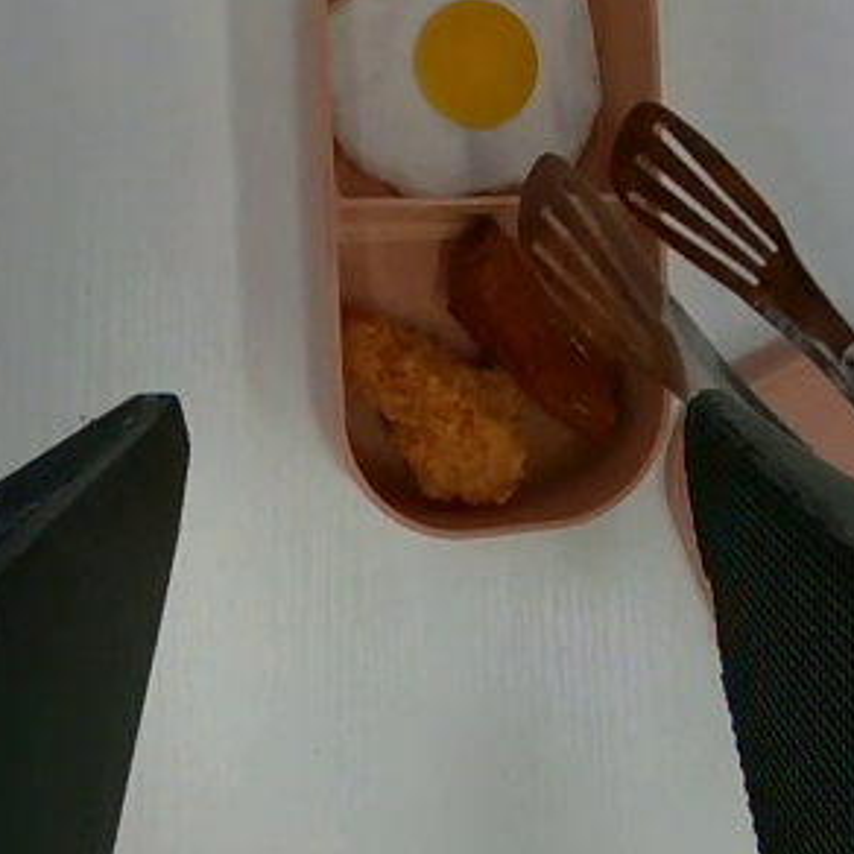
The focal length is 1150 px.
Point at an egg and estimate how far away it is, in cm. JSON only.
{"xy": [466, 59], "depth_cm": 35.0}
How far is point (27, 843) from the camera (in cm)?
9.7
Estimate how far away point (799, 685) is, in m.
0.103
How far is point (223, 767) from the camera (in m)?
0.346
